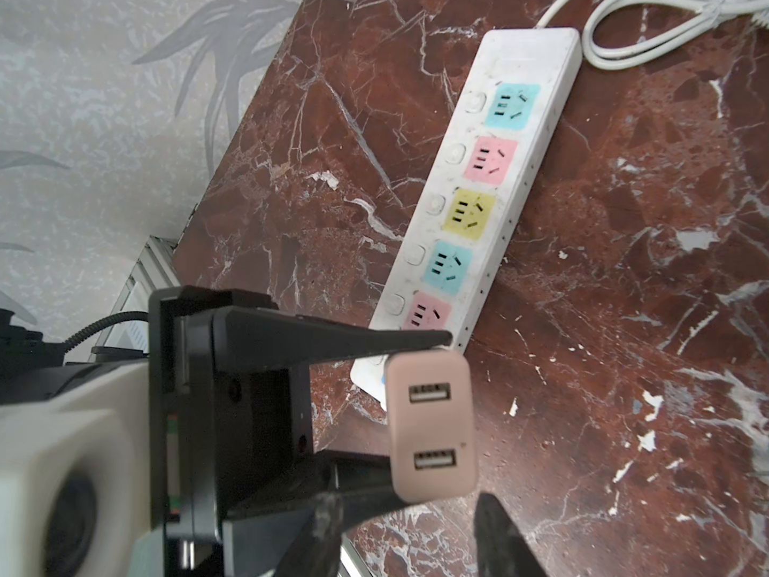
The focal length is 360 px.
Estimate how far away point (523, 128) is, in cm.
27.2
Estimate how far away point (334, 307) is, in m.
0.377
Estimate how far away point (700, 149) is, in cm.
24.0
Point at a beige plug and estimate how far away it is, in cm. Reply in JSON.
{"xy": [429, 399], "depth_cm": 10.9}
